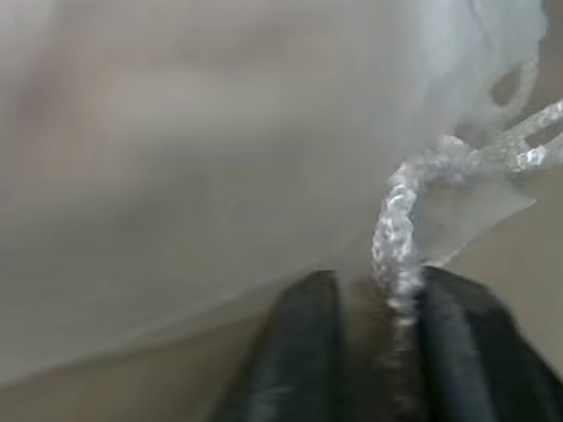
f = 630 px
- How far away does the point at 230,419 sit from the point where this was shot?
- Depth: 6.6 centimeters.
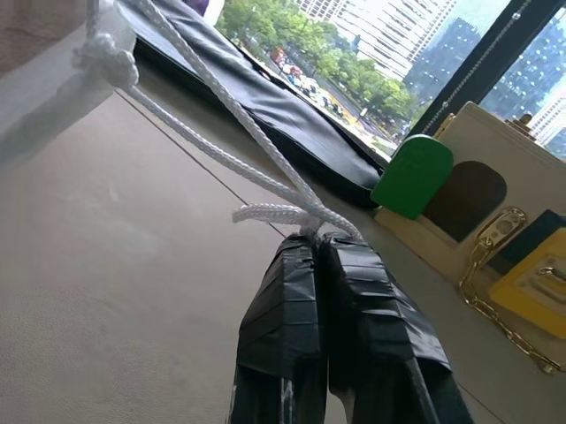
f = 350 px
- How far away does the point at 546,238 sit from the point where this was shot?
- Depth: 24.2 centimeters.
